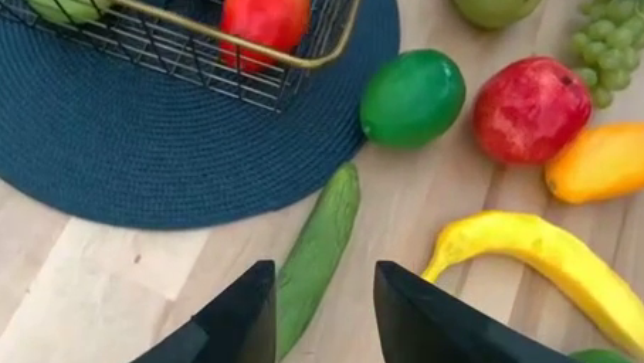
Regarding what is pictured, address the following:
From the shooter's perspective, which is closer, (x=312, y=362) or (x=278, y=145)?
(x=312, y=362)

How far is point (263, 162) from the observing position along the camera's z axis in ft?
1.142

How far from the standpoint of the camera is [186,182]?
0.330m

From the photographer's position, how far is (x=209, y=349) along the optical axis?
0.062 m

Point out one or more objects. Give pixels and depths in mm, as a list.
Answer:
- cucumber (318, 258): 307 mm

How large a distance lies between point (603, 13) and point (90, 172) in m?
0.437

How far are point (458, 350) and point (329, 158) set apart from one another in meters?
0.299

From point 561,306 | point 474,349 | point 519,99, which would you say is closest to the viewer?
point 474,349

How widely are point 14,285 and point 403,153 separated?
0.300 m

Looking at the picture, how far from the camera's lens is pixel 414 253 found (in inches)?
14.04

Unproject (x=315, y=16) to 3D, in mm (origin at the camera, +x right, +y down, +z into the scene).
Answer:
(-7, -139, 395)

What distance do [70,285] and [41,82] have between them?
0.153 meters

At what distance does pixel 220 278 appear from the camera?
31.8 cm

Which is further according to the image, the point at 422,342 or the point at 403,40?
the point at 403,40

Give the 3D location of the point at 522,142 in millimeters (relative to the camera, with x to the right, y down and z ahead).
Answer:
(143, -28, 345)

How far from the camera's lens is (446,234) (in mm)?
347

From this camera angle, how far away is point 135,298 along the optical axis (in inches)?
11.86

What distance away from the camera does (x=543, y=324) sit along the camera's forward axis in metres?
0.363
